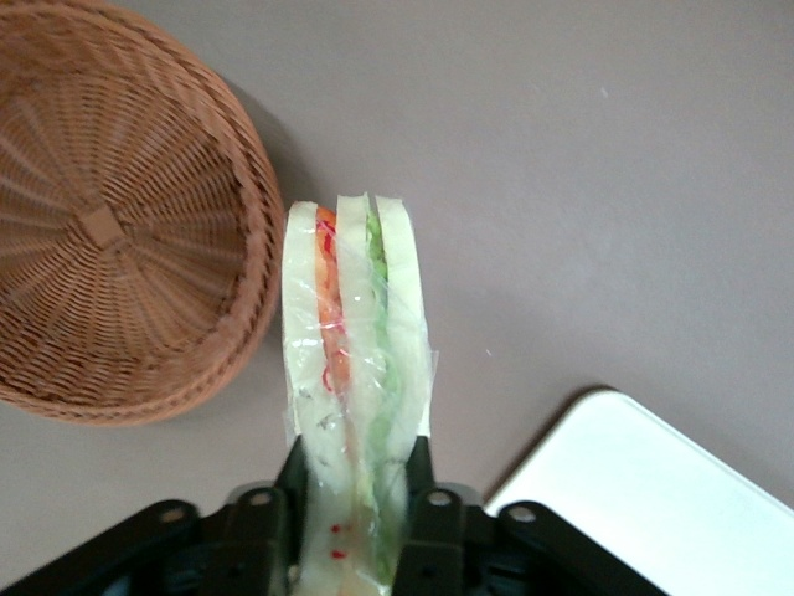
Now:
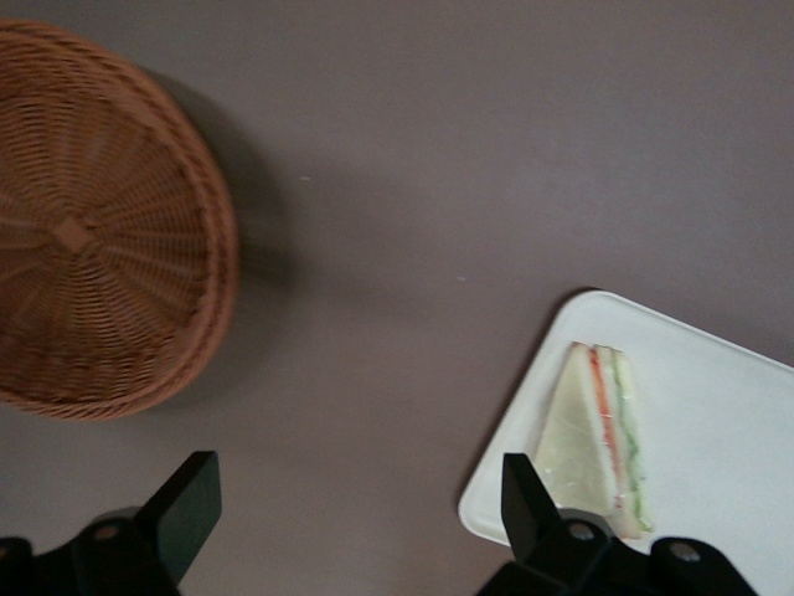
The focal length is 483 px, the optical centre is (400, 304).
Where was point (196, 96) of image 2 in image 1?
[268, 116]
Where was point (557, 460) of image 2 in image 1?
hidden
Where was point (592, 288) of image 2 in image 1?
[609, 388]
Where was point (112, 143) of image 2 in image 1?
[169, 143]
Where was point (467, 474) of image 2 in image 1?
hidden
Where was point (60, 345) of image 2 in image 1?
[56, 335]
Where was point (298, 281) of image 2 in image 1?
hidden
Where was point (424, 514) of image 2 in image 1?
hidden
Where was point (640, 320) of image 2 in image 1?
[648, 427]
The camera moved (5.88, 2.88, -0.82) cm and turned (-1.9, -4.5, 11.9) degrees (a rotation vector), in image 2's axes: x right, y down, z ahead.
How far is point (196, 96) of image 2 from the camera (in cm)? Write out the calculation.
Same point in image 1: (268, 116)
Lens distortion: small
Corrected for the turn = (268, 116) rotated by (1.9, 4.5, -11.9) degrees = (269, 129)
Shift in x = 269 - 196 = 73 px
Pixels from centre = 269 - 400 = -131 px
Depth = (focal length * move right - pixels from centre * move ahead) / shift = (483 * 5.88 - (-131) * (-0.82)) / 73 = (2840.04 - 107.42) / 73 = 2732.62 / 73 = 37.4 cm
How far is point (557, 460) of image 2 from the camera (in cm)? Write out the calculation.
Same point in image 1: hidden, so can't triangulate
Depth ~ 42.4 cm
